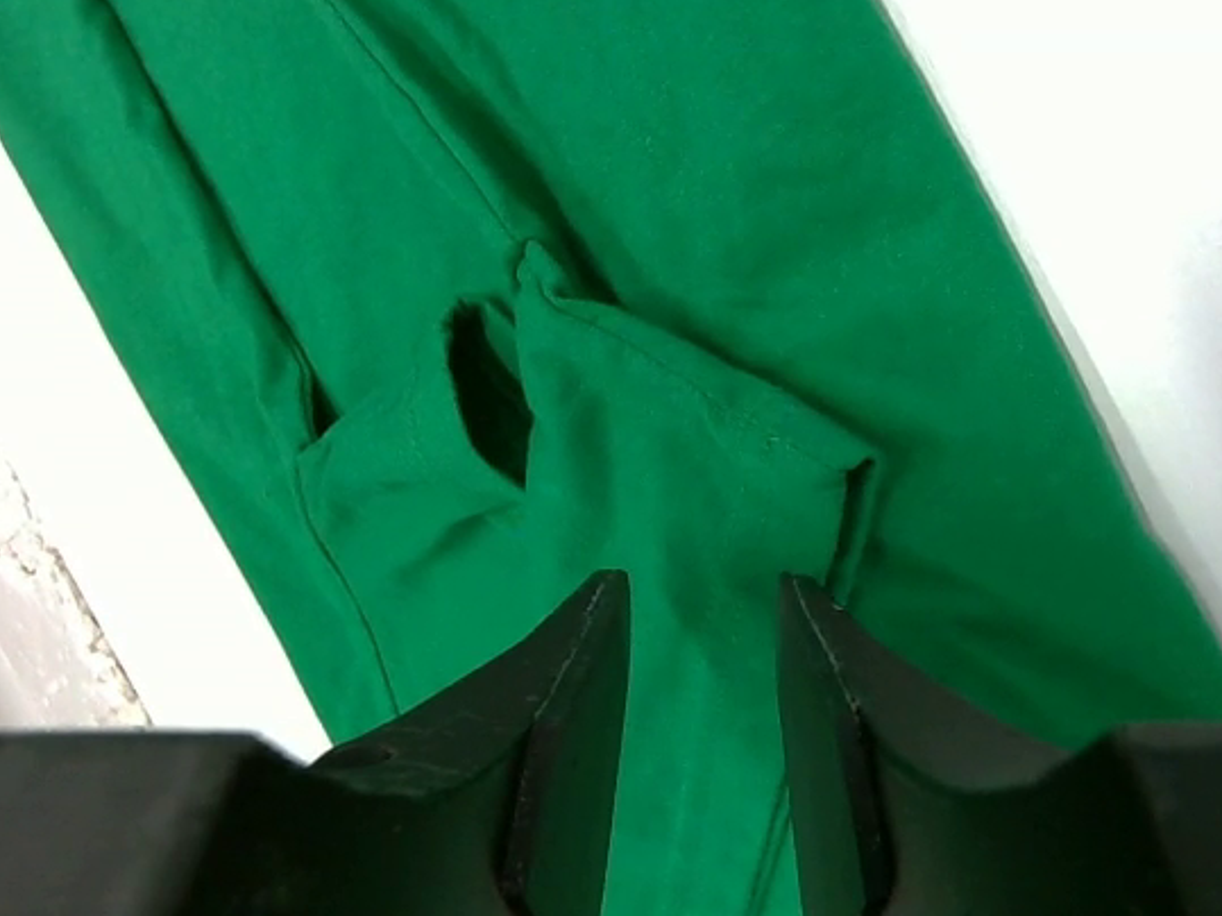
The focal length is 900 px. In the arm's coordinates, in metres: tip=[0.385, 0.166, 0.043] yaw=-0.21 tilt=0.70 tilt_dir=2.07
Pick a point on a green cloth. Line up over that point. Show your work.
Green cloth: at (522, 259)
Where the gripper would land: (750, 549)
Error right in the picture ≈ -0.048 m
Error up in the picture ≈ 0.050 m
Picture right, in the arm's axes = (cos(yaw), sin(yaw)) = (cos(-0.21), sin(-0.21)) = (0.978, -0.208)
Picture up, in the arm's axes = (-sin(yaw), cos(yaw)) = (0.208, 0.978)
Move = error right · picture right + error up · picture up = -0.048 · (0.978, -0.208) + 0.050 · (0.208, 0.978) = (-0.037, 0.059) m
Goal = tip + move = (0.385, 0.166) + (-0.037, 0.059) = (0.348, 0.225) m
Distance to move = √((-0.037)² + 0.059²) = 0.070 m
Lined up before the move (within 0.02 m)? 0.070 ≥ 0.02, so no
